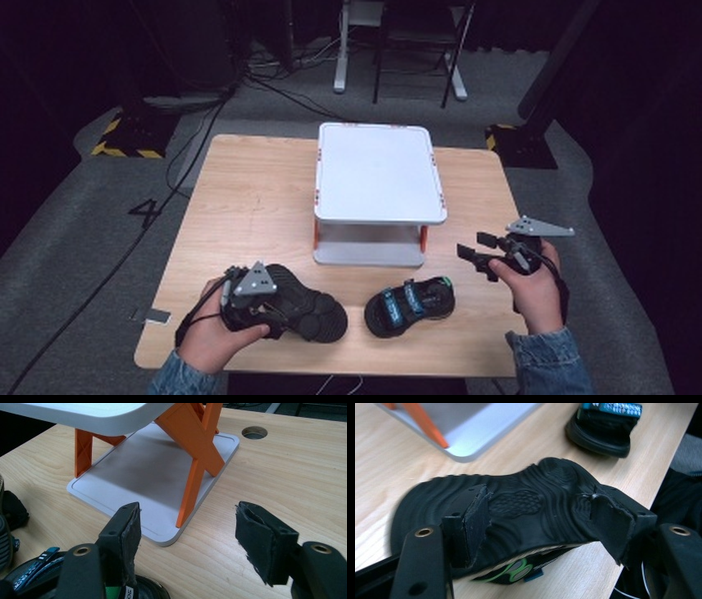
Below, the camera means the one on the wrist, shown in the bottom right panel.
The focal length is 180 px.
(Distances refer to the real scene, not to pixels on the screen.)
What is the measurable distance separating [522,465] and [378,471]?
0.174m

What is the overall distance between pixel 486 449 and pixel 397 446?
0.115 meters

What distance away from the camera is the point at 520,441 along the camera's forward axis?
25.2 cm

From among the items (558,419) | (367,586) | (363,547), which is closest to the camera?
(367,586)

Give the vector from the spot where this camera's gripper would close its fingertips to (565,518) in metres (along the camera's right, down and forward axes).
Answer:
(0.023, 0.018, 0.025)

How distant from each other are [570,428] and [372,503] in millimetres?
254

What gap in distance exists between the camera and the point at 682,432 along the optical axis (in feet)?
0.953

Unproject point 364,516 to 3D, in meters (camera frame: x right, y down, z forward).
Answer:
(-0.173, 0.017, 0.186)

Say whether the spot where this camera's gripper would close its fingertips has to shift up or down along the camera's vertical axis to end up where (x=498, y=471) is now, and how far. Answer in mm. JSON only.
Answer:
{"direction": "up", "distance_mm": 33}

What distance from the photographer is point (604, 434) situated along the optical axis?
224mm

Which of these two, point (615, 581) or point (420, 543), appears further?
point (615, 581)

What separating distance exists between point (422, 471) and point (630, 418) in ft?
0.848

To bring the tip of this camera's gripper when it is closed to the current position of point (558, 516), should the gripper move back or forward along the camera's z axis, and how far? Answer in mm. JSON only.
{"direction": "forward", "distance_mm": 27}

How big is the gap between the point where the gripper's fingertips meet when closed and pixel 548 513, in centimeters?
3.7

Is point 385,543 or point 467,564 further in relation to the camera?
point 385,543

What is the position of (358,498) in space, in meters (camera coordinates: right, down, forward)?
(-0.187, -0.002, 0.194)

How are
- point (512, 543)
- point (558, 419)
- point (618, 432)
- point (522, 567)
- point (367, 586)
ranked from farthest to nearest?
point (558, 419) > point (618, 432) > point (522, 567) > point (512, 543) > point (367, 586)

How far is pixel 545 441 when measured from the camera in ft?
0.839

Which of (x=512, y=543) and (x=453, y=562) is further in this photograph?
(x=512, y=543)

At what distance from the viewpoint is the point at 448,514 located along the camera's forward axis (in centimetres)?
7.3

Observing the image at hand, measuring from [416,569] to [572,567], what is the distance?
156mm

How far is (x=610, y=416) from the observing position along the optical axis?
0.699 feet

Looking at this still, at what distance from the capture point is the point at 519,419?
0.864 feet

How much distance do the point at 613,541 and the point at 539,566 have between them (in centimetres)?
9.3

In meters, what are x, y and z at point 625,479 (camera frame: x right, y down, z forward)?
(0.129, -0.029, 0.236)

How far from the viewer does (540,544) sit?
12.4 centimetres

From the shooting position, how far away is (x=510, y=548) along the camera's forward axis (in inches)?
4.16
